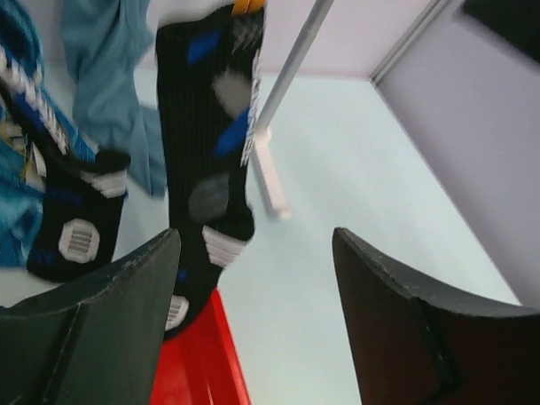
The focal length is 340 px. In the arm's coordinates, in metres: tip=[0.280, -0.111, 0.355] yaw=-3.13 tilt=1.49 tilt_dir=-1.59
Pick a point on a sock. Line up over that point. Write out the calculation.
Sock: pixel (209, 54)
Going straight down, the gripper lands at: (154, 357)
Offset right in the picture ≈ -0.030 m, ignoring height (the point only appears right of the landing spot because of the viewpoint)
Offset up in the picture ≈ 0.120 m
Picture right, in the arm's axes = (cos(yaw), sin(yaw)) = (cos(-3.13), sin(-3.13)) = (-1.000, -0.012)
Picture up, in the arm's axes = (-sin(yaw), cos(yaw)) = (0.012, -1.000)
Move = offset right × picture right + offset up × picture up = -0.030 × (-1.000, -0.012) + 0.120 × (0.012, -1.000) = (0.031, -0.120) m
Target = tip + move = (0.280, -0.111) + (0.031, -0.120) = (0.311, -0.231) m
Length of the move = √(0.031² + (-0.120)²) = 0.124 m
Lined up before the move (within 0.02 m)? 0.124 ≥ 0.02, so no
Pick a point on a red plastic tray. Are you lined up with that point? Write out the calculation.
Red plastic tray: pixel (199, 373)
Going straight down, the gripper lands at: (154, 357)
Offset right in the picture ≈ 0.057 m
Offset up in the picture ≈ -0.016 m
Picture right, in the arm's axes = (cos(yaw), sin(yaw)) = (cos(-3.13), sin(-3.13)) = (-1.000, -0.012)
Picture up, in the arm's axes = (-sin(yaw), cos(yaw)) = (0.012, -1.000)
Move = offset right × picture right + offset up × picture up = 0.057 × (-1.000, -0.012) + (-0.016) × (0.012, -1.000) = (-0.057, 0.015) m
Target = tip + move = (0.280, -0.111) + (-0.057, 0.015) = (0.223, -0.096) m
Length of the move = √((-0.057)² + 0.015²) = 0.059 m
Lined up (within 0.02 m)? 0.059 ≥ 0.02, so no
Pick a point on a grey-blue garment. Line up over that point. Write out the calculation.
Grey-blue garment: pixel (107, 36)
Going straight down, the gripper lands at: (154, 357)
Offset right in the picture ≈ -0.146 m
Offset up in the picture ≈ 0.373 m
Picture right, in the arm's axes = (cos(yaw), sin(yaw)) = (cos(-3.13), sin(-3.13)) = (-1.000, -0.012)
Picture up, in the arm's axes = (-sin(yaw), cos(yaw)) = (0.012, -1.000)
Move = offset right × picture right + offset up × picture up = -0.146 × (-1.000, -0.012) + 0.373 × (0.012, -1.000) = (0.150, -0.371) m
Target = tip + move = (0.280, -0.111) + (0.150, -0.371) = (0.430, -0.482) m
Length of the move = √(0.150² + (-0.371)²) = 0.400 m
Lined up before the move (within 0.02 m)? 0.400 ≥ 0.02, so no
